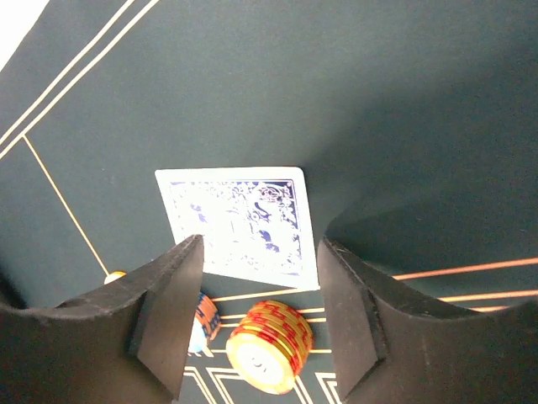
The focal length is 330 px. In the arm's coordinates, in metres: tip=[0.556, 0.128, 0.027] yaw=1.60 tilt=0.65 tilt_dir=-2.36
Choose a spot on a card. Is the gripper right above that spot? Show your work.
Card: at (249, 212)
Going straight down, the gripper lands at: (274, 229)
Gap right in the image ≈ -0.014 m
Gap up in the image ≈ 0.005 m
Image right, in the arm's axes = (cos(yaw), sin(yaw)) = (cos(1.60), sin(1.60)) = (-0.029, 1.000)
Image up, in the arm's axes = (-sin(yaw), cos(yaw)) = (-1.000, -0.029)
Move = gap right * image right + gap up * image up = -0.014 * (-0.029, 1.000) + 0.005 * (-1.000, -0.029) = (-0.005, -0.014) m
Target = tip + move = (0.556, 0.128) + (-0.005, -0.014) = (0.551, 0.114) m
Length of the move = sqrt((-0.005)^2 + (-0.014)^2) = 0.015 m
Lined up (within 0.02 m)? 0.015 < 0.02, so yes
